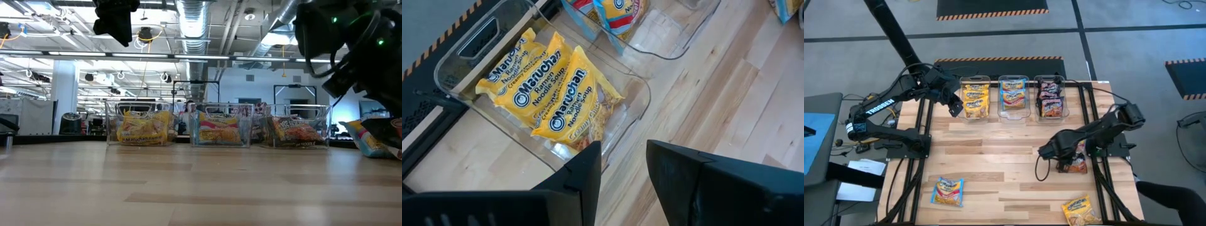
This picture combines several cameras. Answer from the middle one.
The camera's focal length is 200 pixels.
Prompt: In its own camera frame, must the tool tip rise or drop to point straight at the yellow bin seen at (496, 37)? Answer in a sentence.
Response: The answer is up.

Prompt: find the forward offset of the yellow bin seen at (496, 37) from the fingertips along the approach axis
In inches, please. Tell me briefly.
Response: 9.9 in forward.

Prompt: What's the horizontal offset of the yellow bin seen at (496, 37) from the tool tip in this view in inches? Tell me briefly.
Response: Approximately 7.4 in to the left.

